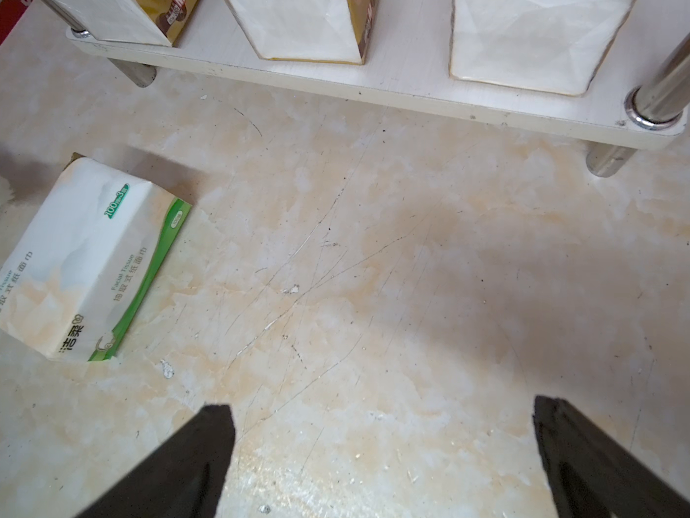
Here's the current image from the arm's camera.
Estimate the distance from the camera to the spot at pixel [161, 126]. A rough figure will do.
361mm

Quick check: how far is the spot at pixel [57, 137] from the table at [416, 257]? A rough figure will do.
412mm

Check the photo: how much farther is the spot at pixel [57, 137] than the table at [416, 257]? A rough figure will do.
131mm

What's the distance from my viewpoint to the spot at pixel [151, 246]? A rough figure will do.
297mm

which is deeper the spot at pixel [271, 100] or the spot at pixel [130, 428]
The spot at pixel [271, 100]

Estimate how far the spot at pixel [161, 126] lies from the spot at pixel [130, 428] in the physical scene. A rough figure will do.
265mm

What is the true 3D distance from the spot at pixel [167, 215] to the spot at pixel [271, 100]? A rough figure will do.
142mm

